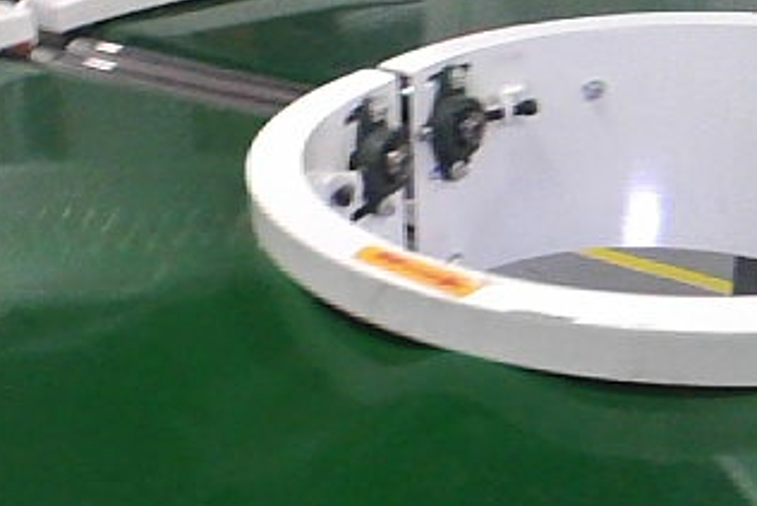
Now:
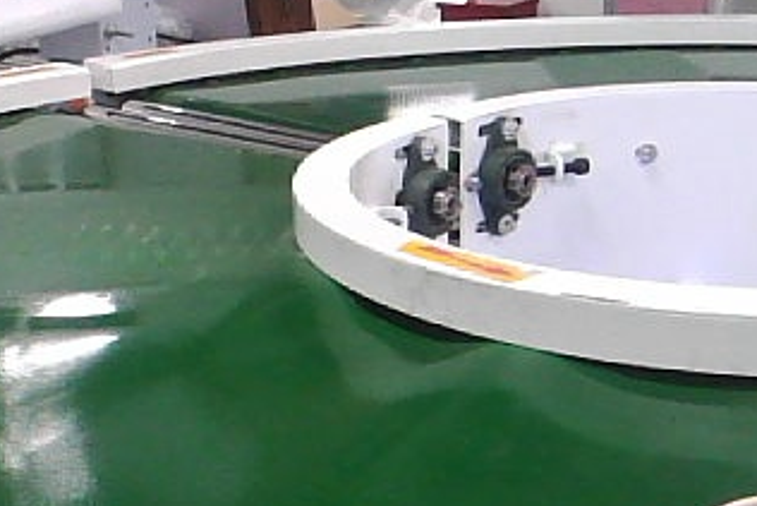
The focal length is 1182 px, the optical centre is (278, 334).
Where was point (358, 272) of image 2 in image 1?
[316, 275]
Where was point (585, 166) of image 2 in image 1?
[533, 107]
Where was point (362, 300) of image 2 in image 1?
[321, 304]
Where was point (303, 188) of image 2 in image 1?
[258, 177]
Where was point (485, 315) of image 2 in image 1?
[439, 327]
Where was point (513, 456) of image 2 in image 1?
[469, 486]
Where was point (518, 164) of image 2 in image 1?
[467, 112]
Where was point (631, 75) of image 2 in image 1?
out of view
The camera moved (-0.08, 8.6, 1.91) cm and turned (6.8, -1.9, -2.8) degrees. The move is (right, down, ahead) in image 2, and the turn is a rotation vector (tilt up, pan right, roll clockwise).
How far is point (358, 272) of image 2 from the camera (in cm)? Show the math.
In image 1: (316, 275)
Lens distortion: small
Without the rotation = (316, 275) rotated by (-6.8, 1.9, 2.8) degrees = (355, 418)
Disparity in y = 418 - 272 = 146 px
Pixels from centre = 418 - 334 = 84 px
Depth = (focal length * move down - pixels from centre * move ahead) / disparity = (1182 * 8.6 - 84 * 1.91) / 146 = (10165.2 - 160.44) / 146 = 10004.76 / 146 = 68.5 cm
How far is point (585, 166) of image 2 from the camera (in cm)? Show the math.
In image 1: (533, 107)
Lens distortion: small
Without the rotation = (533, 107) rotated by (-6.8, 1.9, 2.8) degrees = (578, 262)
Disparity in y = 262 - 166 = 96 px
Pixels from centre = 262 - 334 = -72 px
Depth = (focal length * move down - pixels from centre * move ahead) / disparity = (1182 * 8.6 - (-72) * 1.91) / 96 = (10165.2 - (-137.52)) / 96 = 10302.72 / 96 = 107.3 cm
